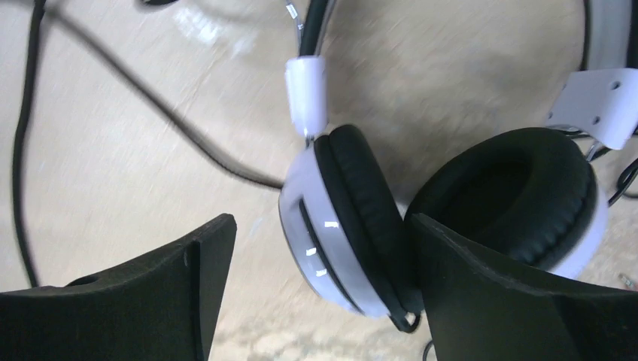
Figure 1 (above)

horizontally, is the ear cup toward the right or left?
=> right
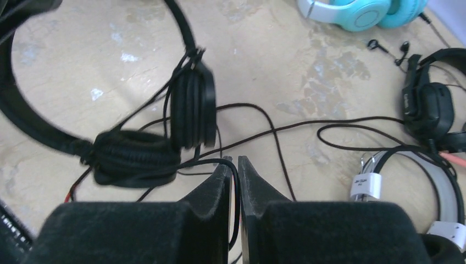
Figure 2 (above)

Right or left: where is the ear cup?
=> right
